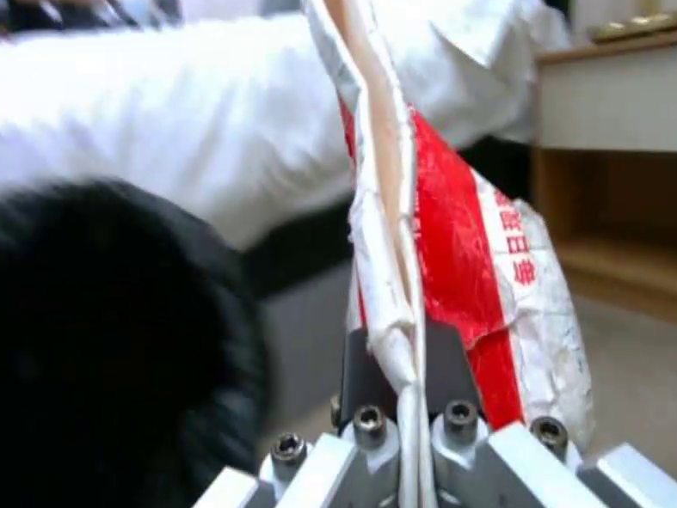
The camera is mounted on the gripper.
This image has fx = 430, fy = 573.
The spot at pixel x=437, y=31 is at a depth of 34.1 inches.
In the real scene, the spot at pixel x=655, y=364 and the spot at pixel x=8, y=175 are separated by 40.8 inches, point to point.
For the spot at pixel x=613, y=44 versus the spot at pixel x=76, y=100, the deeper object is the spot at pixel x=613, y=44.
Comparing the spot at pixel x=8, y=175 and the spot at pixel x=655, y=364, the smaller distance from the camera belongs to the spot at pixel x=8, y=175.
The spot at pixel x=287, y=358 and the spot at pixel x=210, y=294 sit about 20.1 inches from each other.
Between the spot at pixel x=287, y=358 and the spot at pixel x=210, y=294, the greater distance from the camera belongs to the spot at pixel x=287, y=358.
